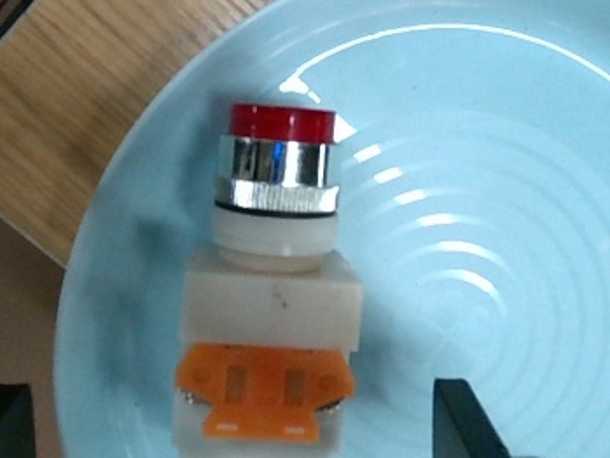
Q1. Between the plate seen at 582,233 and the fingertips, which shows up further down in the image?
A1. The fingertips

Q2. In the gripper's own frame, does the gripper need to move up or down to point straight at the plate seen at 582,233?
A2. up

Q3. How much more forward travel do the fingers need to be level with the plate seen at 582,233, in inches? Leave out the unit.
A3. 0.4

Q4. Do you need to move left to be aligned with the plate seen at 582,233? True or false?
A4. False

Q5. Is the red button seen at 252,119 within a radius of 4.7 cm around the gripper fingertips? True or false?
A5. False

